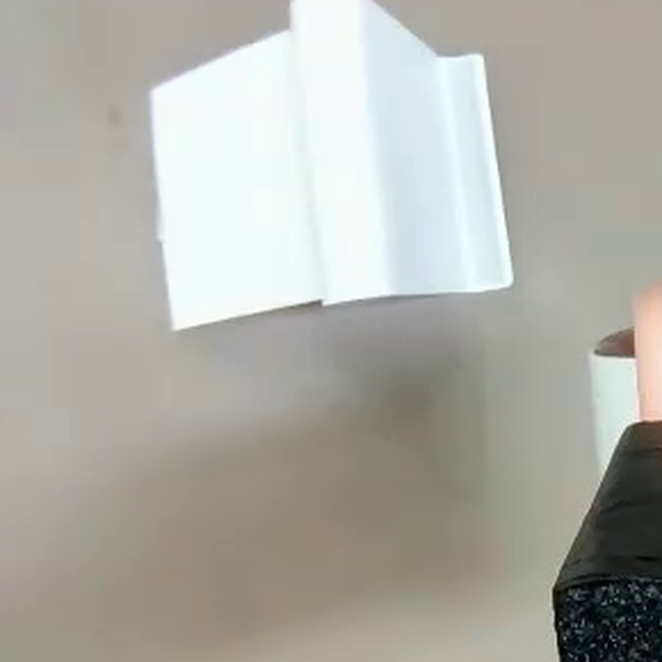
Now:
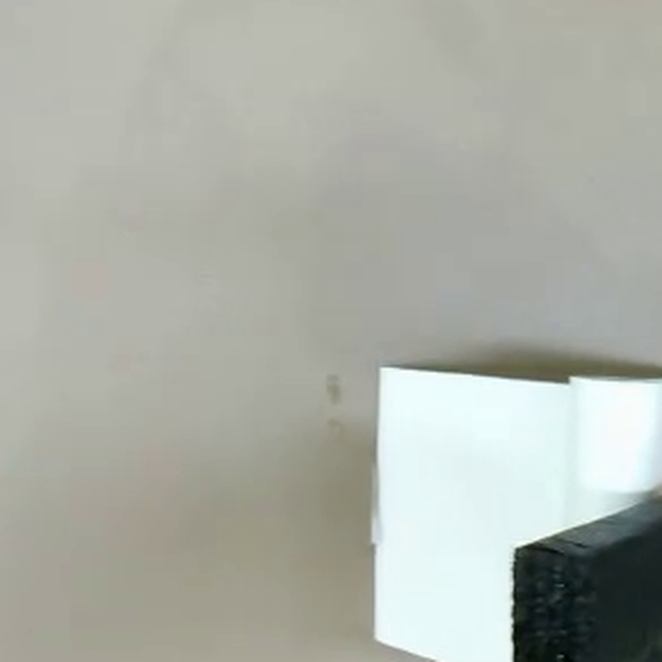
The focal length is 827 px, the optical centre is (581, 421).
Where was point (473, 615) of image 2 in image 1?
[249, 256]
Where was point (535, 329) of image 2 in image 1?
hidden
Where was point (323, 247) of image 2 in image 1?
[93, 16]
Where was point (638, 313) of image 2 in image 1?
hidden
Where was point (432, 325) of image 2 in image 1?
[189, 58]
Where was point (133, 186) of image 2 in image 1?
out of view
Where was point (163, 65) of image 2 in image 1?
out of view
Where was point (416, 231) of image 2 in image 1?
out of view
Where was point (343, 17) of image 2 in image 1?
out of view
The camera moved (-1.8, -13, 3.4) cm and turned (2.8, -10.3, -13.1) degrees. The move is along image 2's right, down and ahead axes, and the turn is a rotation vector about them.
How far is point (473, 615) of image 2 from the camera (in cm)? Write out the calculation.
Match in image 1: (249, 256)
Lens distortion: too large to triangulate
Depth by eye ≈ 26.7 cm
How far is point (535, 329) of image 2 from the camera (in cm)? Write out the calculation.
Match in image 1: hidden, so can't triangulate
Depth by eye ≈ 30.6 cm
